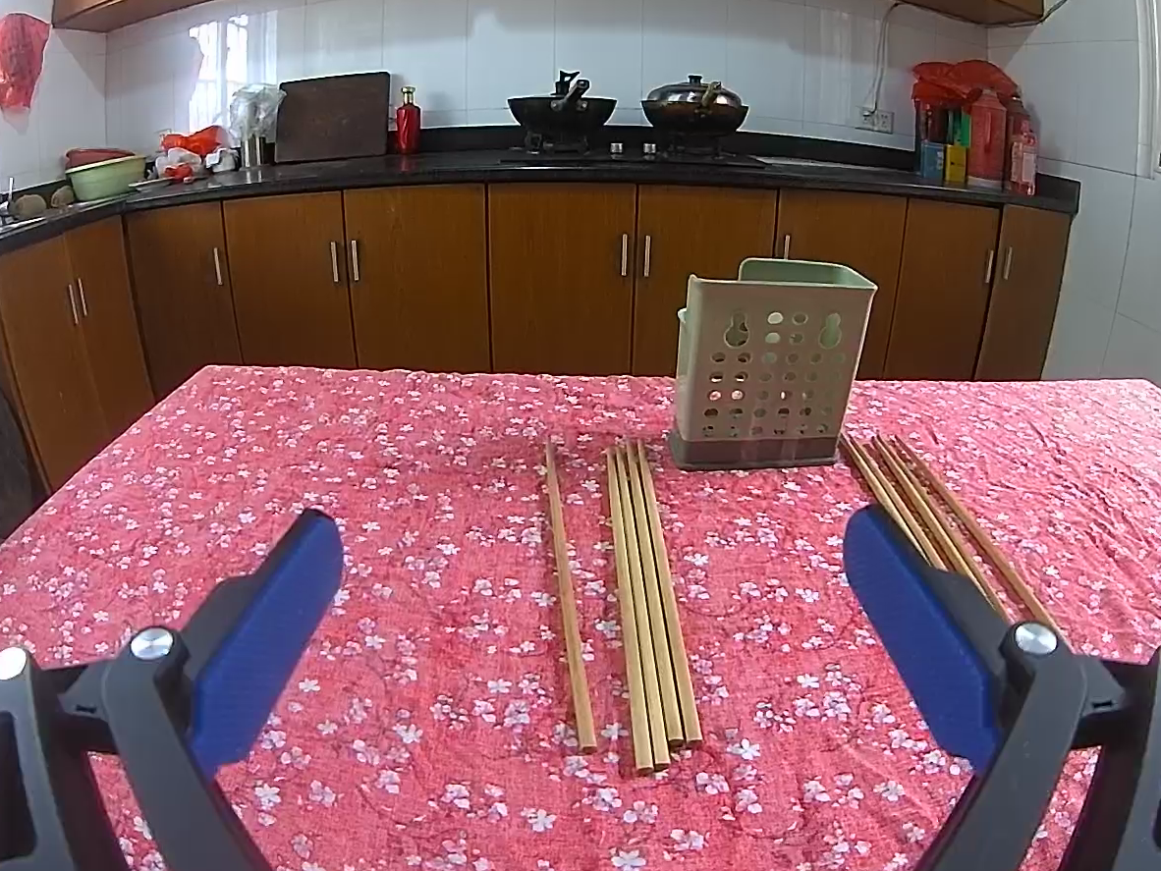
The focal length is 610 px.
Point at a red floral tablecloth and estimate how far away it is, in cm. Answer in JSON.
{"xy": [404, 837], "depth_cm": 16.6}
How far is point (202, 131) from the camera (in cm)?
177.4
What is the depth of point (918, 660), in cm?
7.6
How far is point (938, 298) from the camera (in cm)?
166.4
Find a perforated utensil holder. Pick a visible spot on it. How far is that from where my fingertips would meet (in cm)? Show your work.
Where the fingertips would meet: pixel (595, 505), depth ≈ 13.1 cm
Perforated utensil holder: pixel (772, 384), depth ≈ 41.4 cm
Ahead = object depth − fingertip depth = 41.4 − 13.1 = 28.3 cm
Right of the fingertips ≈ 12.4 cm
Down from the fingertips ≈ -0.9 cm
Distance = √(ahead² + right² + down²) = √(28.3² + 12.4² + (-0.9)²) = 30.9 cm
